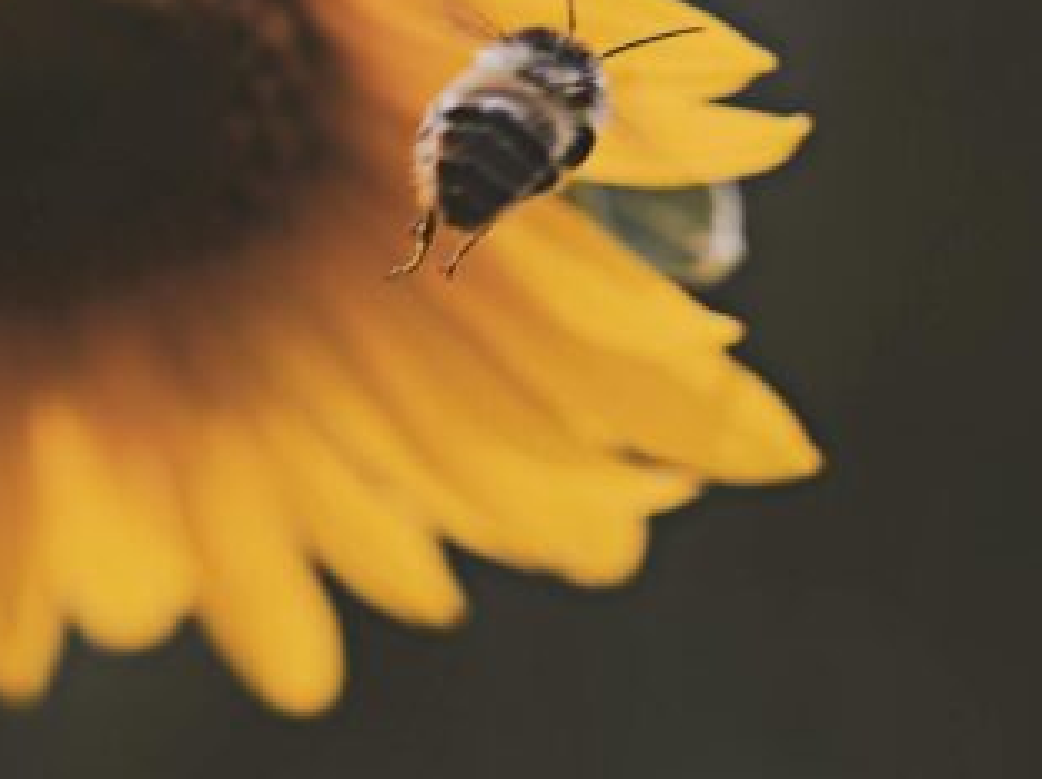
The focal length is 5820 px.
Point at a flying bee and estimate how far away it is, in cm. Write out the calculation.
Position in the image: (511, 128)
Endpoints: (391, 277), (680, 28)
Size in the image = sqrt((680 - 391)**2 + (277 - 28)**2) = 381 px
Real size ~ 2.0 cm
Distance = focal length * real size / size in the image = 5820 * 2.0 / 381 = 30.6 cm
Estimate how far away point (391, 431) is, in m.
0.34
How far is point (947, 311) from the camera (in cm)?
46.5
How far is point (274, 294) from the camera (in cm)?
35.0
